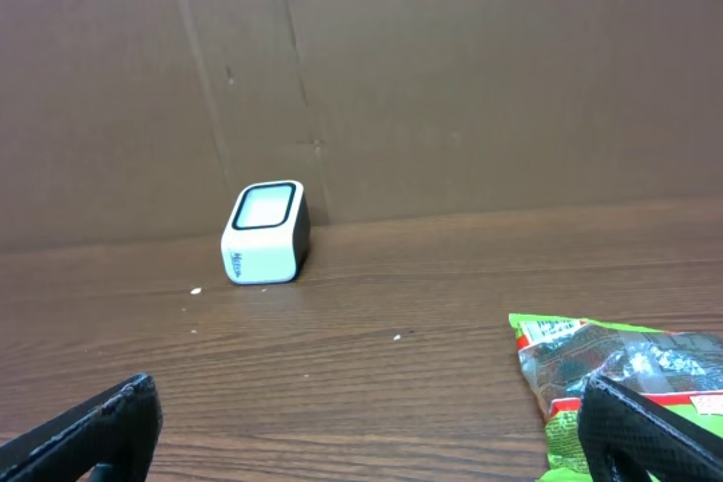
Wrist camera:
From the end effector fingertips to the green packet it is twenty-five centimetres.
